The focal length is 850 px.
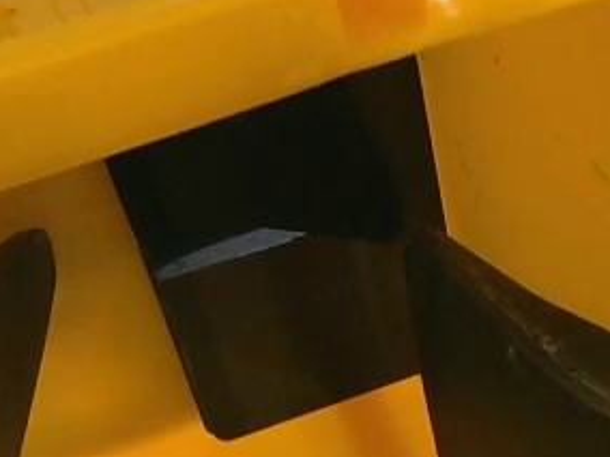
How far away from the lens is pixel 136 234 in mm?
150

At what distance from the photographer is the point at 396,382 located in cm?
17.6

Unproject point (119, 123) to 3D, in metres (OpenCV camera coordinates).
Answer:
(-0.015, -0.009, 0.067)

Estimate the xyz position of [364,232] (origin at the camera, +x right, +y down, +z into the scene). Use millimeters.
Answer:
(11, 1, 159)

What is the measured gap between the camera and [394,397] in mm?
176

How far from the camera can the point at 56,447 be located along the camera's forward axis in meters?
0.174

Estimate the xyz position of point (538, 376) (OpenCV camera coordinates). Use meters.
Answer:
(0.024, 0.015, 0.091)

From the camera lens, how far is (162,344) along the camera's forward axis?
16.9cm

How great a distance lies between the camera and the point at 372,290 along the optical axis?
0.165 meters

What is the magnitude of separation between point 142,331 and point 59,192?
3.5cm

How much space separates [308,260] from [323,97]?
33mm

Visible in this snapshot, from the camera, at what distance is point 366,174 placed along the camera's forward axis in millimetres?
153

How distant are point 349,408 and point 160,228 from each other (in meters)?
0.057

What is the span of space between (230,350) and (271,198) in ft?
0.109

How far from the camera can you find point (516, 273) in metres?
0.142

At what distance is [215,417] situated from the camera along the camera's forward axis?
0.173m
